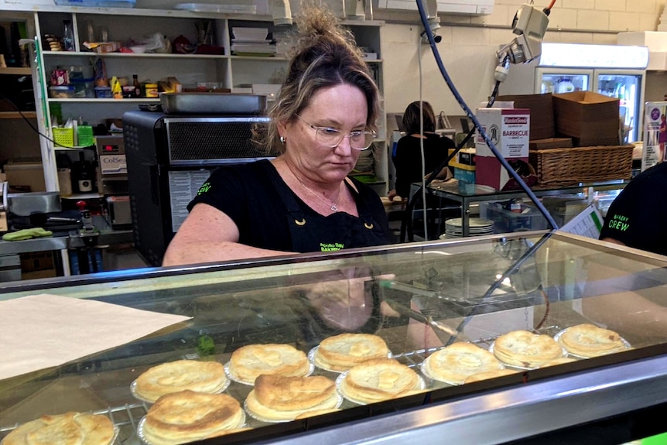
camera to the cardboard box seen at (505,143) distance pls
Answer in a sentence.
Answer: It's roughly 12.1 ft from the lens.
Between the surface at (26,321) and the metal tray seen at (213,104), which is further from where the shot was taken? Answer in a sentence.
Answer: The metal tray seen at (213,104) lies farther out.
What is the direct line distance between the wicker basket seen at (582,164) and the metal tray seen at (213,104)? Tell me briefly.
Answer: Just about 5.8 ft.
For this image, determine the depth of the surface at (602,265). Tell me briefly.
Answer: Close to 7.4 ft.
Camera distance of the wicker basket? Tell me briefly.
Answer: Around 12.6 ft.
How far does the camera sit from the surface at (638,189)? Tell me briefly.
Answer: About 9.6 ft from the camera.
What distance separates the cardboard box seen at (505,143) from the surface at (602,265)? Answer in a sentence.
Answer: The distance is about 5.0 ft.
